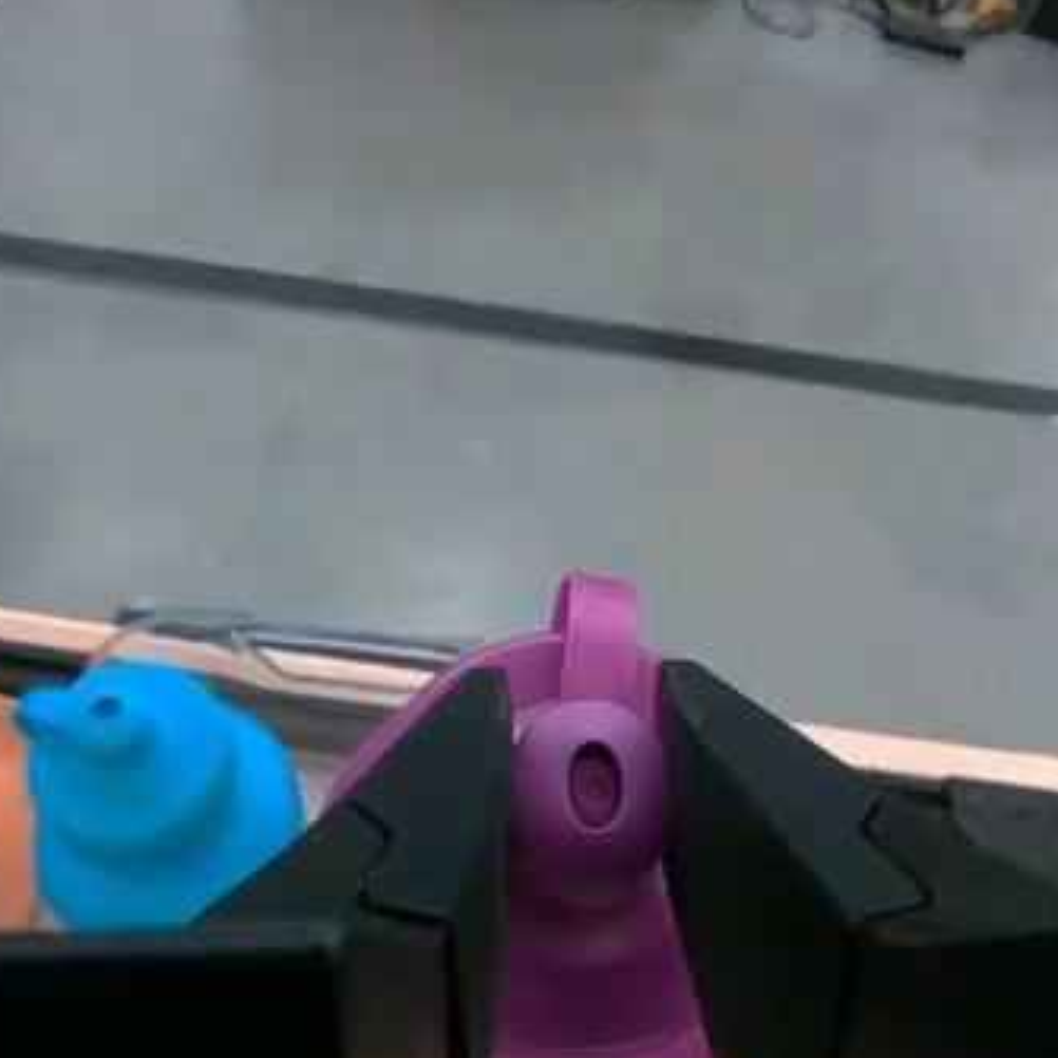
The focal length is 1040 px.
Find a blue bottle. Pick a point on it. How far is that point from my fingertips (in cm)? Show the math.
Where the fingertips would meet: at (605, 721), depth ≈ 10.9 cm
Blue bottle: at (169, 812), depth ≈ 23.4 cm
Forward = object depth - fingertip depth = 23.4 - 10.9 = 12.5 cm
Right of the fingertips ≈ -8.7 cm
Down from the fingertips ≈ 4.2 cm
Straight-line distance = √(forward² + right² + down²) = √(12.5² + (-8.7)² + 4.2²) = 15.8 cm
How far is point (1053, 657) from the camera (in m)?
1.47
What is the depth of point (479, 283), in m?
1.80
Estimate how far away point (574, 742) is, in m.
0.10
